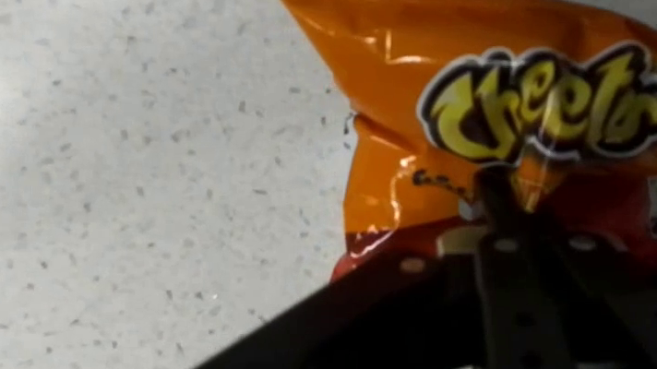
farther from camera: the spot at (12, 12) than the packet near (452, 15)? Return a boolean.

True

Please report the distance between the lens and the spot at (142, 292). (Unit: centimeters) A rough figure will do.

22 centimeters.

Let me know the depth of the spot at (217, 211). (Unit: centimeters) A rough figure will do.

21 centimeters.

So how far is the packet near (452, 15) from the spot at (142, 292), in centimeters? A rough figure will do.

13 centimeters.

Out of the spot at (217, 339) and the spot at (578, 95), which one is the farther away?

The spot at (217, 339).

